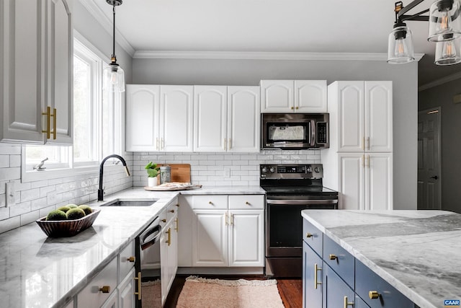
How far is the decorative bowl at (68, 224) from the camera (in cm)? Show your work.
Edge pixels: (36, 222), (100, 212)
Real size ≈ 31.2 cm
Size in pixels = √((100 − 36)² + (222 − 212)²) = 65 px
Focal length ≈ 310 px
Distance = focal length × real size / size in pixels = 310 × 31.2 / 65 = 148.8 cm
